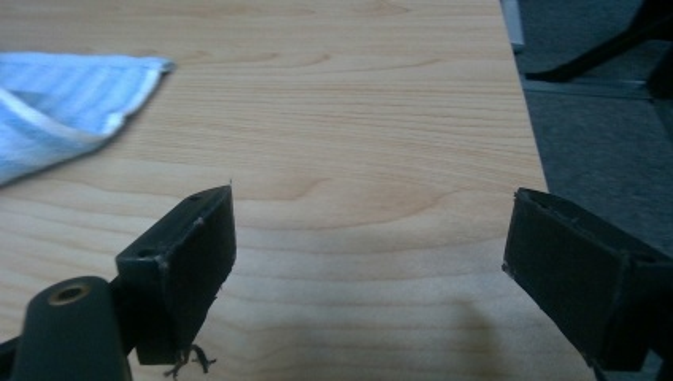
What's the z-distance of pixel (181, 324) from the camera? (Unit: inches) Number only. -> 2.6
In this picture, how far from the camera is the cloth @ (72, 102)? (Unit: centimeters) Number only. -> 19.8
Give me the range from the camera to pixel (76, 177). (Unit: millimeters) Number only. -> 162
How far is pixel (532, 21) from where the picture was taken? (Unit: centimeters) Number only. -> 147.2
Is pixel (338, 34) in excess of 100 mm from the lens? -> yes
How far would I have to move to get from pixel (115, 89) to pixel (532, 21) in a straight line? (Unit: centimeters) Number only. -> 173.4
